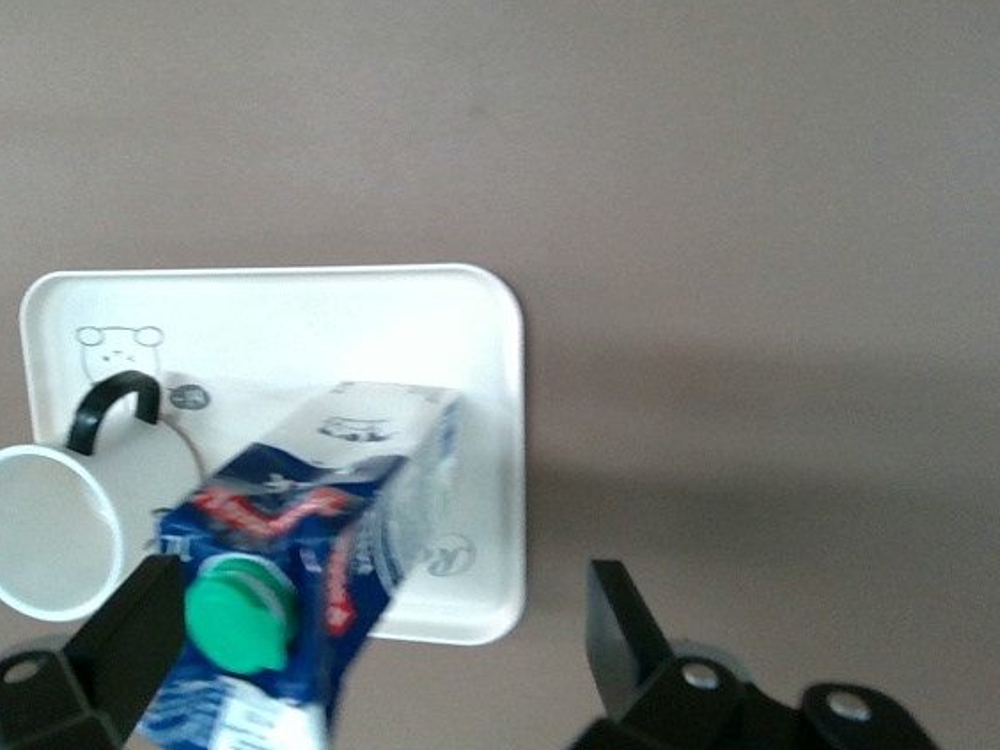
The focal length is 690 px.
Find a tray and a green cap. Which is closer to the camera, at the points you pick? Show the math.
Tray: at (242, 343), depth ~ 40.5 cm
Green cap: at (242, 617), depth ~ 19.7 cm
Compare the depths: 19.7 < 40.5
Closer: green cap
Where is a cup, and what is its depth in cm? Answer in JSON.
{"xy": [55, 515], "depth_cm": 40.1}
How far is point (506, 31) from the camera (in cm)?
35.0
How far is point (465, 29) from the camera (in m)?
0.354
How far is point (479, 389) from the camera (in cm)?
38.0
